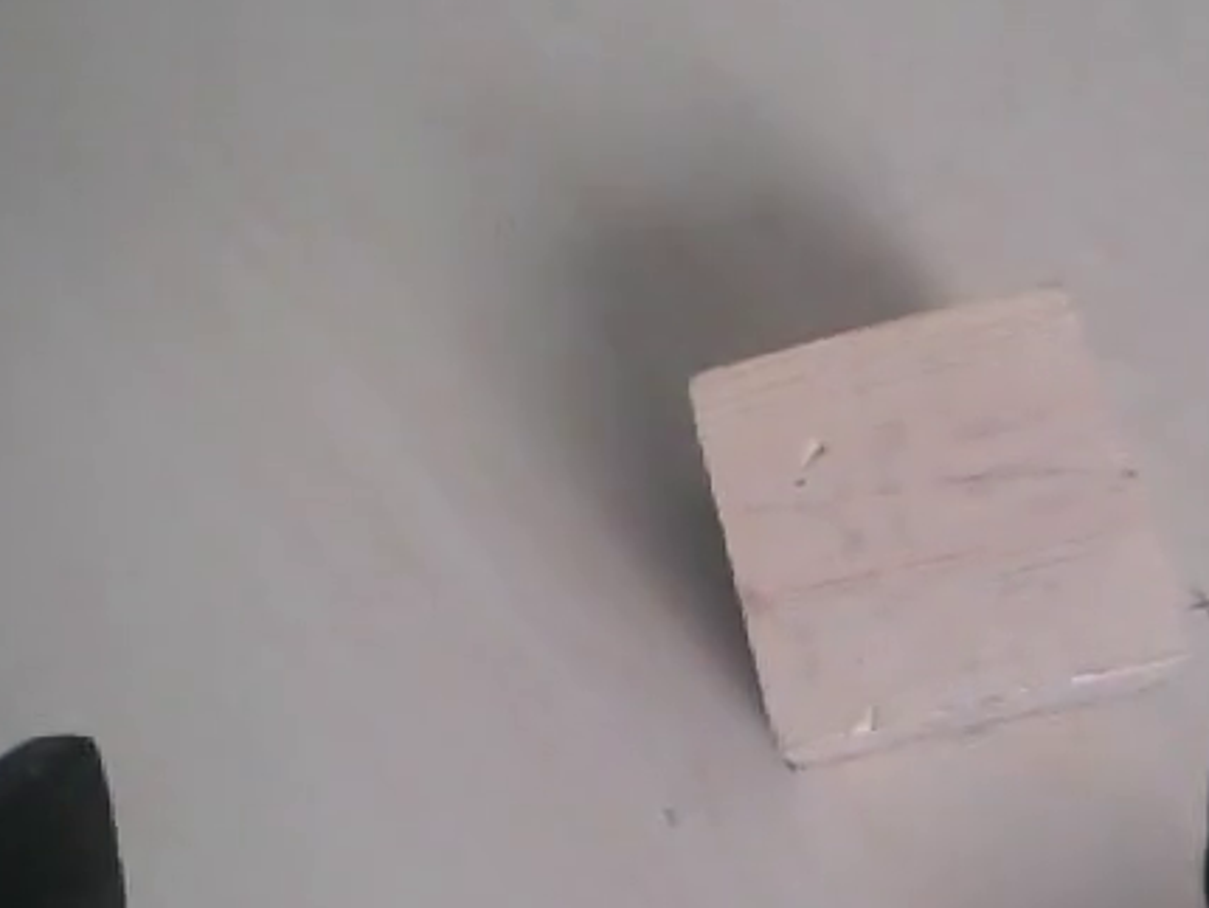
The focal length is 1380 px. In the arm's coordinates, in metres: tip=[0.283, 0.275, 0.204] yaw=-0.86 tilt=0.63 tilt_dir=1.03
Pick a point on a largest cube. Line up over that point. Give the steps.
Largest cube: at (926, 521)
Where the gripper would land: (827, 790)
Error right in the image ~ 0.025 m
Error up in the image ~ 0.052 m
Image right, in the arm's axes = (cos(yaw), sin(yaw)) = (cos(-0.86), sin(-0.86)) = (0.652, -0.758)
Image up, in the arm's axes = (-sin(yaw), cos(yaw)) = (0.758, 0.652)
Move = error right * image right + error up * image up = 0.025 * (0.652, -0.758) + 0.052 * (0.758, 0.652) = (0.056, 0.015) m
Target = tip + move = (0.283, 0.275) + (0.056, 0.015) = (0.339, 0.290) m
Length of the move = sqrt(0.056**2 + 0.015**2) = 0.058 m
Lined up to begin with (within 0.02 m)? 0.058 >= 0.02, so no
